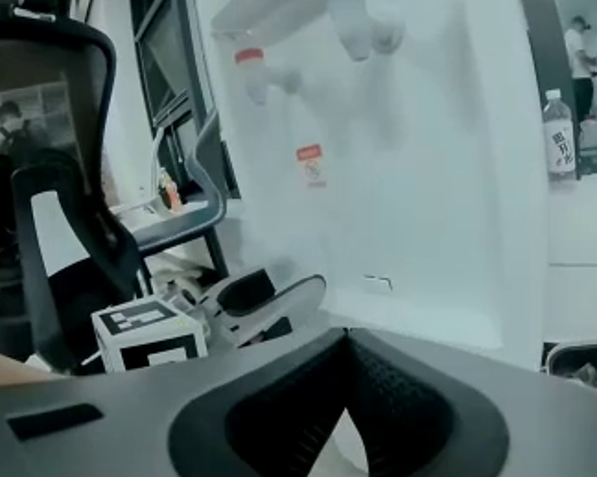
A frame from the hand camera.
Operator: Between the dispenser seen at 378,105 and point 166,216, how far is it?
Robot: Approximately 1.321 metres.
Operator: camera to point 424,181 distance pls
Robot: Approximately 0.189 metres.
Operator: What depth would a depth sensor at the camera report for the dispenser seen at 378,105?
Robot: Approximately 0.191 metres.
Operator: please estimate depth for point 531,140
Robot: Approximately 0.106 metres.
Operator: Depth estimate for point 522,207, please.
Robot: Approximately 0.122 metres.
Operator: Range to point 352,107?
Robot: Approximately 0.207 metres.
